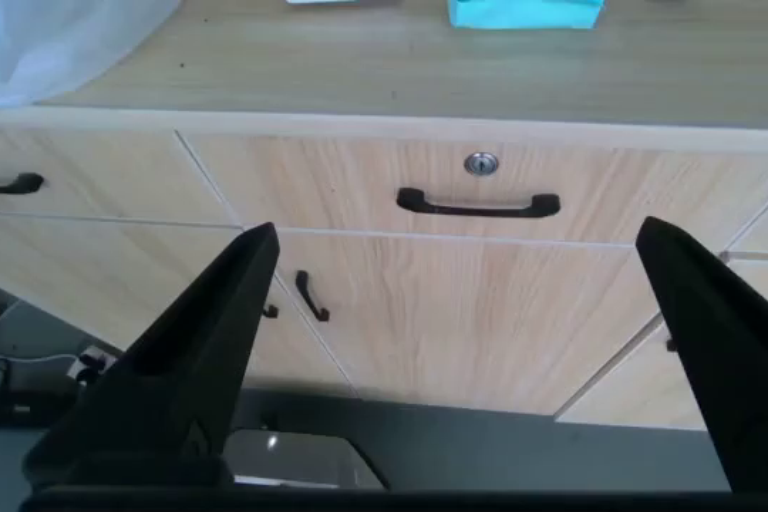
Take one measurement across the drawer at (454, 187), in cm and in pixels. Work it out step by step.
Real span ≈ 42.4 cm
Edge pixels: (213, 177), (766, 202)
Span in the image = √((766 - 213)² + (202 - 177)²) = 554 px
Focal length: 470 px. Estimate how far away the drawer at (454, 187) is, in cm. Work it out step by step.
Distance = focal length × real span / span in the image = 470 × 42.4 / 554 = 36.0 cm
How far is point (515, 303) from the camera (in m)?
0.533
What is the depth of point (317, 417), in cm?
107.7
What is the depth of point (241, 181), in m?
0.373
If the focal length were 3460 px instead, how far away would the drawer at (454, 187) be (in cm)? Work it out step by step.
Distance = focal length × real span / span in the image = 3460 × 42.4 / 554 = 264.8 cm
